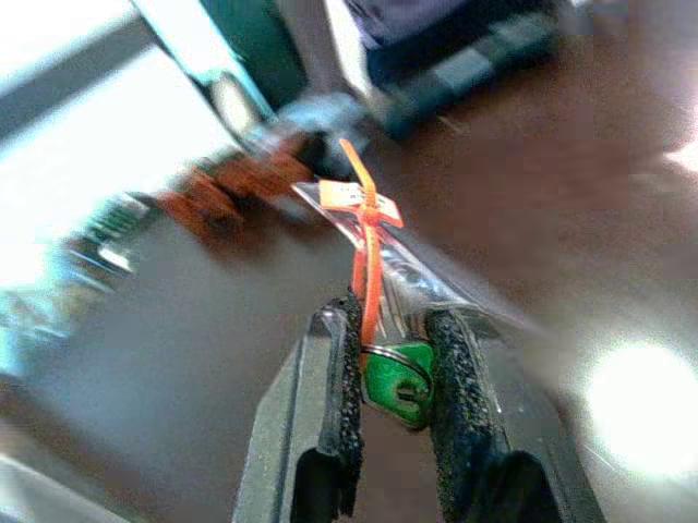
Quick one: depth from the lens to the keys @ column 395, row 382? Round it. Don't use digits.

ten centimetres

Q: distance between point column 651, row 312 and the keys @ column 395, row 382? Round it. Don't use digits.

nineteen centimetres

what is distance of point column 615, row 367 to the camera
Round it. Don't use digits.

twenty centimetres

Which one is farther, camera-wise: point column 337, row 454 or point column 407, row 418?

point column 407, row 418

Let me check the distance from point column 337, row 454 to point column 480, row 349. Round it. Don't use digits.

three centimetres

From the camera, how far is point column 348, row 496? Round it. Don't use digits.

seven centimetres

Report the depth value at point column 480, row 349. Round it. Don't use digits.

eight centimetres

